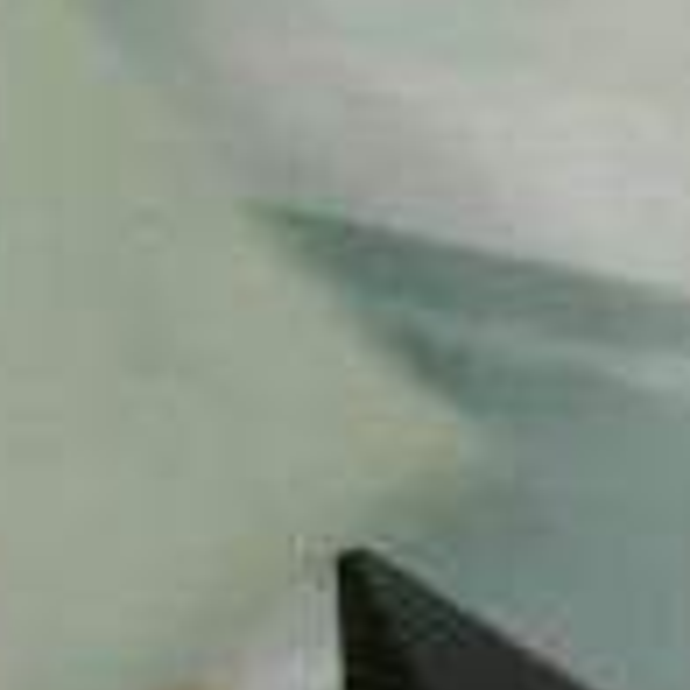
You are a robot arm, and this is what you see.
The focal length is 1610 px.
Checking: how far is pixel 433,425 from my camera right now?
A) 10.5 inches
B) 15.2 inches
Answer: B)
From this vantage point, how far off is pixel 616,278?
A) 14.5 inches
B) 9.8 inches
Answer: A)
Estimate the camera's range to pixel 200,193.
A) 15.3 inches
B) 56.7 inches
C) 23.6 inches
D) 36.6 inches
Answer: A)
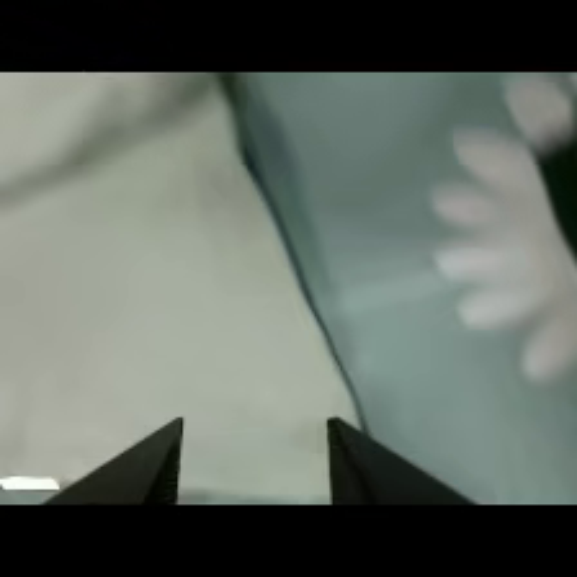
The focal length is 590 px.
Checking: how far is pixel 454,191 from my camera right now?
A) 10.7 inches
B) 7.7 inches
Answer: B)
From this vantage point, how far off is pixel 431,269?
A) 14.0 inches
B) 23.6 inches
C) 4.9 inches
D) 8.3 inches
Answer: D)
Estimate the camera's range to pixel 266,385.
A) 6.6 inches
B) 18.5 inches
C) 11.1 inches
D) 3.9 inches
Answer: C)
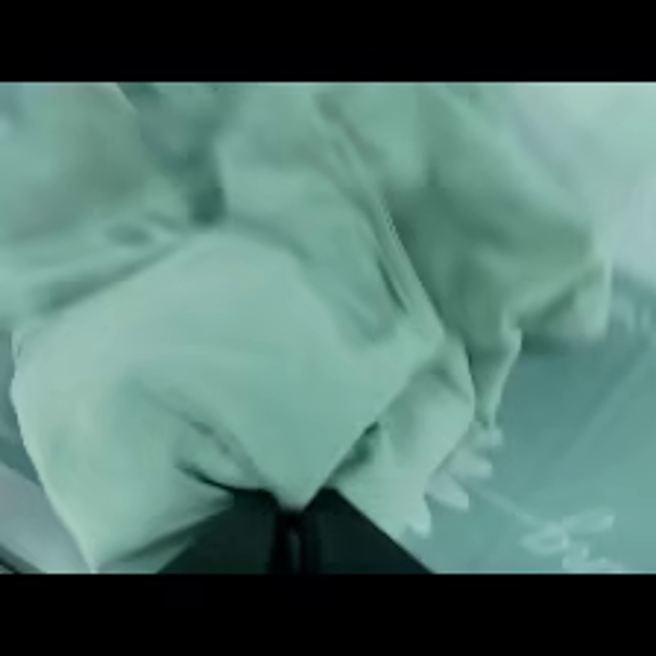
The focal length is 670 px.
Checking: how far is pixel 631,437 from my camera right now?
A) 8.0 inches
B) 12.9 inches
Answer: B)
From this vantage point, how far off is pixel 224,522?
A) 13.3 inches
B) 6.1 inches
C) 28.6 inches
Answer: B)
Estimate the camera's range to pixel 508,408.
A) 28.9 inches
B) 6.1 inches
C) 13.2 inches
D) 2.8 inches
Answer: C)
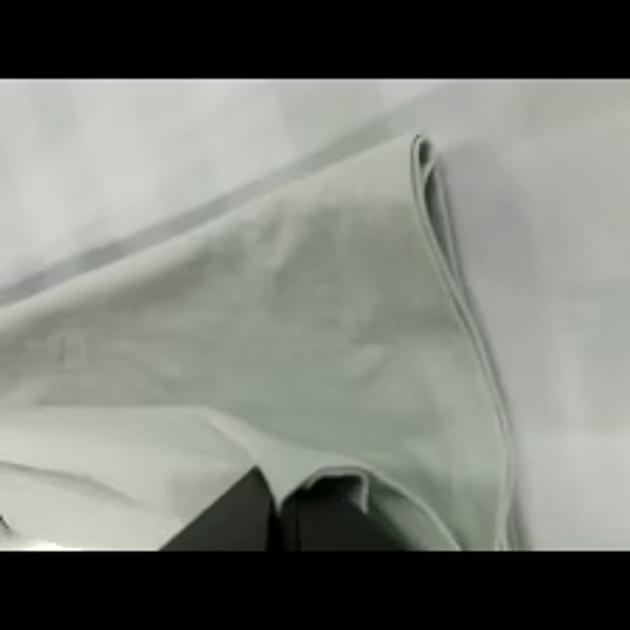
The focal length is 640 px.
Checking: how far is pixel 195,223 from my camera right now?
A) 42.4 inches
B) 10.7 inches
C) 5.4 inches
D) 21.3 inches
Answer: B)
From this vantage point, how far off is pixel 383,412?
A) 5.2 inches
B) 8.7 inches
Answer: B)
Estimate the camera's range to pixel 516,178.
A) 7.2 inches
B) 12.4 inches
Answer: A)
